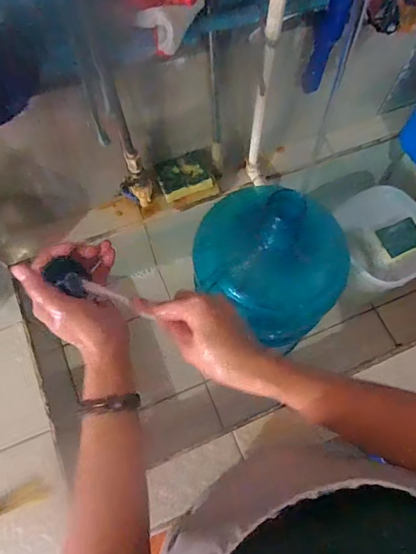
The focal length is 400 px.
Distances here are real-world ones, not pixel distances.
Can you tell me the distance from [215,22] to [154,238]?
0.436 m

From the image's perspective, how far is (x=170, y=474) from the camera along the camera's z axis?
652 mm

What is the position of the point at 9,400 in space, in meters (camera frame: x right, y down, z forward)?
(-0.335, 0.209, 0.694)

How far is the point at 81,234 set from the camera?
31.48 inches

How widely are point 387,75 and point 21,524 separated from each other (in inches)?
42.42

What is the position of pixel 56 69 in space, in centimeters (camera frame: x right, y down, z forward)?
(-18.8, -25.9, 51.2)

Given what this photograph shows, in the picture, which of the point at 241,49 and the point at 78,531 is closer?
the point at 78,531

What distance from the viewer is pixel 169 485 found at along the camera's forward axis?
646mm

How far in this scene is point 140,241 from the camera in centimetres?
86.6

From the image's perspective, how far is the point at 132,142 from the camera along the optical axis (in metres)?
0.675

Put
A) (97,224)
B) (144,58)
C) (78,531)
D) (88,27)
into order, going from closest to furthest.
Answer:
(78,531)
(88,27)
(144,58)
(97,224)

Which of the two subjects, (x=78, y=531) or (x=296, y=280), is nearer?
(x=78, y=531)

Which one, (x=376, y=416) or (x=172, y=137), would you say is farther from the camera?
(x=172, y=137)

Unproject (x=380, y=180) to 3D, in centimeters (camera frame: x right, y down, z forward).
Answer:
(45.5, -25.5, 105.1)

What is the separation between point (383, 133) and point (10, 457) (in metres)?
0.992

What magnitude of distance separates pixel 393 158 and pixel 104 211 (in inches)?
28.56

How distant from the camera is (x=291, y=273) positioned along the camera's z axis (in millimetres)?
618

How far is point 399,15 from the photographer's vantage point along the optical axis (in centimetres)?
58.3

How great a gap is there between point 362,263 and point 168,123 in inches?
19.09

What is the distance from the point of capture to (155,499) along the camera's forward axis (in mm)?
637

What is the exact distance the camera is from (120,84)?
1.885ft

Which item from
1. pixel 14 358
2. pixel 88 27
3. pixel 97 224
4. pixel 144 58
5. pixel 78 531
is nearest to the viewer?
pixel 78 531

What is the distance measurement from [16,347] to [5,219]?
0.234 metres
